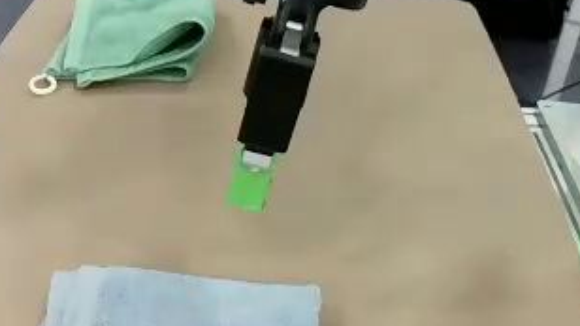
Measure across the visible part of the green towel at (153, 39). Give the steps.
Physical span ≈ 16.3 cm
Edge pixels: (64, 39), (208, 39)
Apparent span = 208 − 64 = 144 px
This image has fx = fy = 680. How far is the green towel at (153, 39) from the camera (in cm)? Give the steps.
Depth = focal length × physical span ÷ apparent span = 680 × 16.3 ÷ 144 = 77.0 cm
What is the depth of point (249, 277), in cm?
50.6
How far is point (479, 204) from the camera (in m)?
0.586
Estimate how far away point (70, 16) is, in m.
0.822
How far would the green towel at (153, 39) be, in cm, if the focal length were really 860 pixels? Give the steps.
Depth = focal length × physical span ÷ apparent span = 860 × 16.3 ÷ 144 = 97.3 cm
